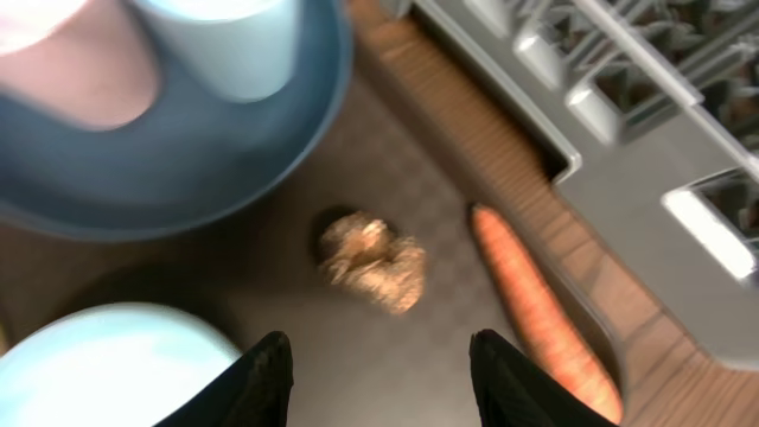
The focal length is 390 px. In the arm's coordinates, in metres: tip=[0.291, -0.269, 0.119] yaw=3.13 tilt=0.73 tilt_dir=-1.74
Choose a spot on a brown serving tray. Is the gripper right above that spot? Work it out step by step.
Brown serving tray: pixel (381, 362)
Where the gripper would land: (347, 332)
Offset right in the image ≈ 0.019 m
Offset up in the image ≈ -0.016 m
Image right, in the arm's axes = (cos(yaw), sin(yaw)) = (cos(3.13), sin(3.13)) = (-1.000, 0.012)
Image up, in the arm's axes = (-sin(yaw), cos(yaw)) = (-0.012, -1.000)
Move = offset right * image right + offset up * image up = 0.019 * (-1.000, 0.012) + (-0.016) * (-0.012, -1.000) = (-0.019, 0.016) m
Target = tip + move = (0.291, -0.269) + (-0.019, 0.016) = (0.272, -0.253) m
Distance to move = sqrt((-0.019)^2 + 0.016^2) = 0.025 m
Lined up (within 0.02 m)? 0.025 >= 0.02, so no
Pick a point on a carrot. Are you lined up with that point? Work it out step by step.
Carrot: pixel (557, 348)
Where the gripper would land: (347, 332)
Offset right in the image ≈ 0.110 m
Offset up in the image ≈ -0.007 m
Image right, in the arm's axes = (cos(yaw), sin(yaw)) = (cos(3.13), sin(3.13)) = (-1.000, 0.012)
Image up, in the arm's axes = (-sin(yaw), cos(yaw)) = (-0.012, -1.000)
Move = offset right * image right + offset up * image up = 0.110 * (-1.000, 0.012) + (-0.007) * (-0.012, -1.000) = (-0.110, 0.008) m
Target = tip + move = (0.291, -0.269) + (-0.110, 0.008) = (0.181, -0.261) m
Distance to move = sqrt((-0.110)^2 + 0.008^2) = 0.110 m
Lined up (within 0.02 m)? 0.110 >= 0.02, so no
